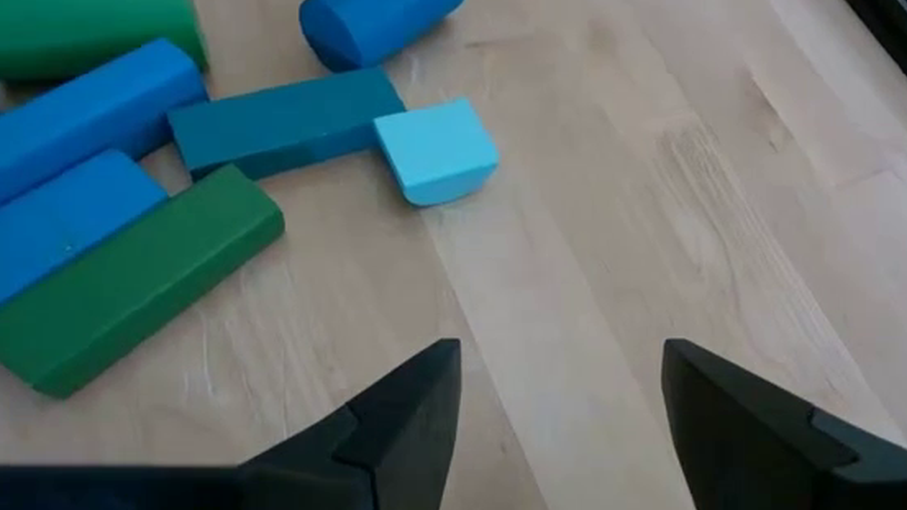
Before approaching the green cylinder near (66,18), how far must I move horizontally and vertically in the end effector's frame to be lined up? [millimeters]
left: 144 millimetres, up: 70 millimetres
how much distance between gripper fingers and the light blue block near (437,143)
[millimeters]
101 millimetres
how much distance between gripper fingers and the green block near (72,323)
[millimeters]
126 millimetres
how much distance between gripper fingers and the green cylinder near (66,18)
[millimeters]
178 millimetres
